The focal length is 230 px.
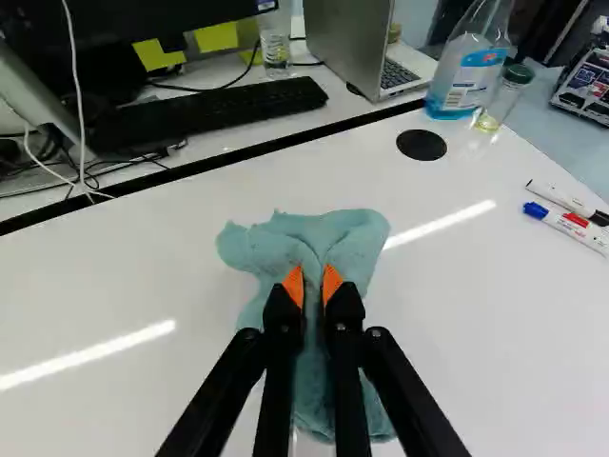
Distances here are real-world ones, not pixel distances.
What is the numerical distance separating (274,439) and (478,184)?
0.436m

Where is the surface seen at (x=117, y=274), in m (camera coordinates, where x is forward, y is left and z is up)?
(0.292, 0.254, -0.049)

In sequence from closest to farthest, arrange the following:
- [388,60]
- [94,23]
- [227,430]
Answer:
1. [227,430]
2. [94,23]
3. [388,60]

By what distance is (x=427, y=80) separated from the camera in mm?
497

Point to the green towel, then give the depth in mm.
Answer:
(263,249), 181 mm

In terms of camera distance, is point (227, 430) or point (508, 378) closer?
point (227, 430)

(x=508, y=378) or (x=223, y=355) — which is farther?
(x=508, y=378)

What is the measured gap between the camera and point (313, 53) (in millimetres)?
591

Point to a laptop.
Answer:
(348, 44)

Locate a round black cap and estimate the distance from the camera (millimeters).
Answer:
(422,146), 417 millimeters

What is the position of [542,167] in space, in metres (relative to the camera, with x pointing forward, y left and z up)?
(0.388, -0.403, 0.123)

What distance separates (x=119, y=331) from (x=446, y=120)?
636 mm

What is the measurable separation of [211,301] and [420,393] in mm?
247

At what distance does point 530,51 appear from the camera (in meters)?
2.198

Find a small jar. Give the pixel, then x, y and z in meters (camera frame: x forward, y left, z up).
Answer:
(505, 94), at (0.381, -0.331, 0.245)

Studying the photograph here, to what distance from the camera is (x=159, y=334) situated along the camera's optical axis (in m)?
0.255

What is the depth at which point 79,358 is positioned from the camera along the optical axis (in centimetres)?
24.1

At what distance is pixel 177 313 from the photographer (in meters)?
0.267

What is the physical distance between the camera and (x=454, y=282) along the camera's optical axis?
11.22 inches

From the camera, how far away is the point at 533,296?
274mm

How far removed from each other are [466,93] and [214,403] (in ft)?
1.840

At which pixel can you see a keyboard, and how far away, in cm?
[220,112], 42.5 cm
